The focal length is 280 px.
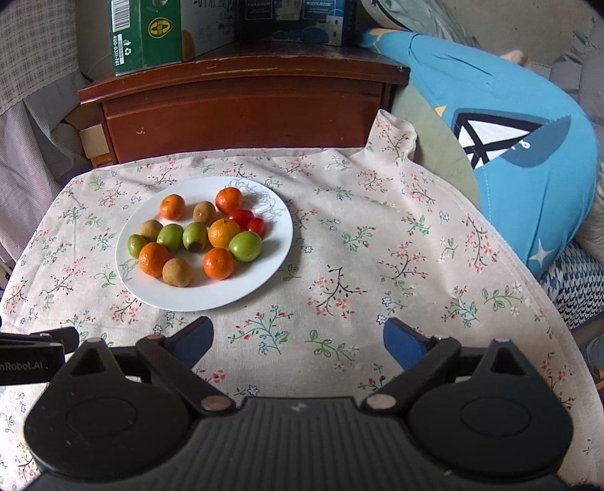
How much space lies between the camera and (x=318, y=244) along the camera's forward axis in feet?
0.980

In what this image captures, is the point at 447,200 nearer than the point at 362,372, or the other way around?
the point at 362,372

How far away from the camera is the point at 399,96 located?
0.356 metres

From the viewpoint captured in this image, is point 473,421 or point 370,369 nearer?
point 473,421

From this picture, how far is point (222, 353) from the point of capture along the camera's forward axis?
0.723ft

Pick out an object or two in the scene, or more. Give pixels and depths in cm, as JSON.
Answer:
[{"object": "green box", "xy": [150, 34], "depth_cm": 24.1}, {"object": "white plate", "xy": [211, 298], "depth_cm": 24.4}, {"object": "dark wooden cabinet", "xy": [241, 110], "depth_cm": 36.1}, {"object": "blue plush cushion", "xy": [529, 150], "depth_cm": 15.4}]

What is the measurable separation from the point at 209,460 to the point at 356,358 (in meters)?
0.200

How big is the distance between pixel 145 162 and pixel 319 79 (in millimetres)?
300

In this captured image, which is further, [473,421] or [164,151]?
[164,151]

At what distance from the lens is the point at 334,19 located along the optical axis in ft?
1.299

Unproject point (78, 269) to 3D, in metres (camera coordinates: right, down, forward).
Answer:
(-0.269, 0.019, 0.267)

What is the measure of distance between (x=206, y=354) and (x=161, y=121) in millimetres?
338

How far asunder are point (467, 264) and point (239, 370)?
23.4 cm

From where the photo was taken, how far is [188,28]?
0.263 meters

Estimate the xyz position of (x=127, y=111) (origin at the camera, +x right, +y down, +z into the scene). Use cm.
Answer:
(-25.7, -21.4, 32.5)

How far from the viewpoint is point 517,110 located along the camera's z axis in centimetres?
15.6

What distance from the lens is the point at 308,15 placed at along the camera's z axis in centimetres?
40.3

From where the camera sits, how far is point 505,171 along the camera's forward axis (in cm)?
18.4
